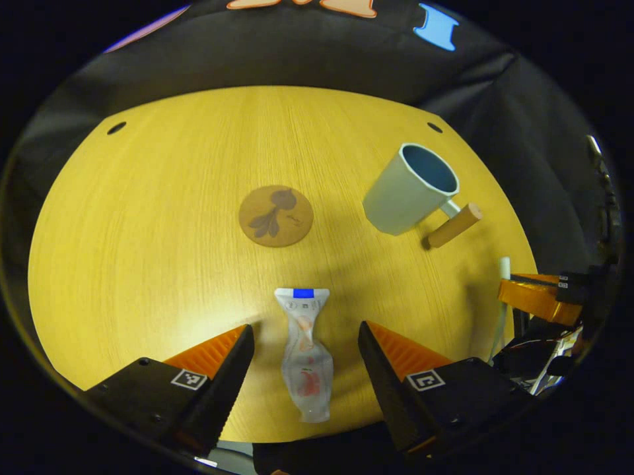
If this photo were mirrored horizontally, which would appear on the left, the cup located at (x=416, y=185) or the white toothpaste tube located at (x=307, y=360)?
the cup
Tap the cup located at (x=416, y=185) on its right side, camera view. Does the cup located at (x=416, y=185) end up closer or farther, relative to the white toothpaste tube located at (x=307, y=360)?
closer
